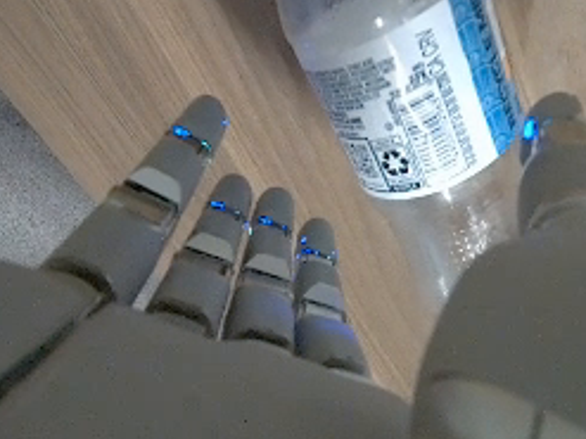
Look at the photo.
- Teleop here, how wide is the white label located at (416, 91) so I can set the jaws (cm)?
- 5.6 centimetres.
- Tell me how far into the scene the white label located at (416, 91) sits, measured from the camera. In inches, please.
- 6.1 inches.
